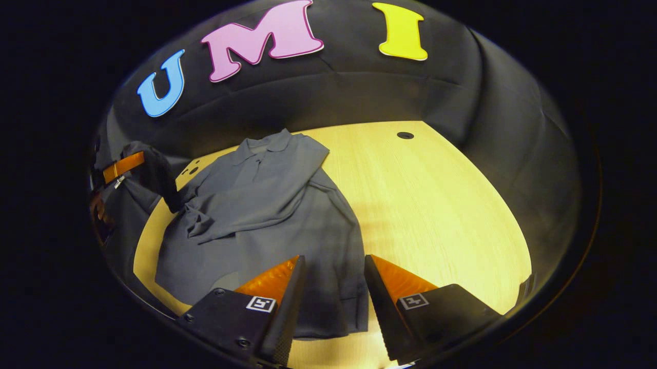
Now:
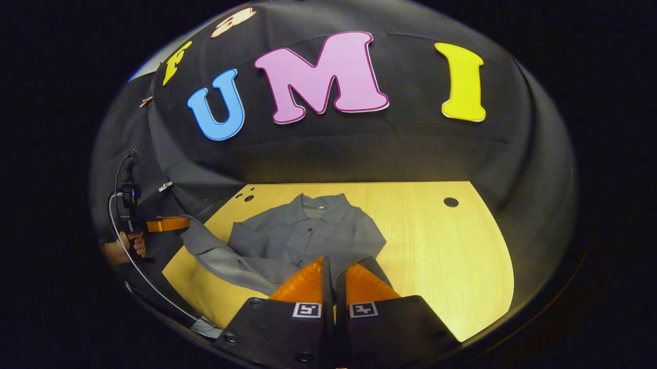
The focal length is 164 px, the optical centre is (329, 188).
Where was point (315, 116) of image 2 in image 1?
[250, 67]
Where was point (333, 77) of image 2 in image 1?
[270, 33]
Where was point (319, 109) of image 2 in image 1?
[254, 61]
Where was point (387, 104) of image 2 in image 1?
[321, 47]
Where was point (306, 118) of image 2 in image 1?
[241, 71]
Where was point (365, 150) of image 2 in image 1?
[302, 90]
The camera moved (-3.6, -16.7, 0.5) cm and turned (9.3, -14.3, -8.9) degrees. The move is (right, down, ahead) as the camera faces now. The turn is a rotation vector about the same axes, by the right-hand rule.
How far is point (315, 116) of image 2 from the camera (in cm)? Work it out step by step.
Same point in image 1: (250, 67)
Lens distortion: too large to triangulate
Estimated depth ~ 46.7 cm
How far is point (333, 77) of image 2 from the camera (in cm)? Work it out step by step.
Same point in image 1: (270, 33)
Lens distortion: too large to triangulate
Estimated depth ~ 34.9 cm
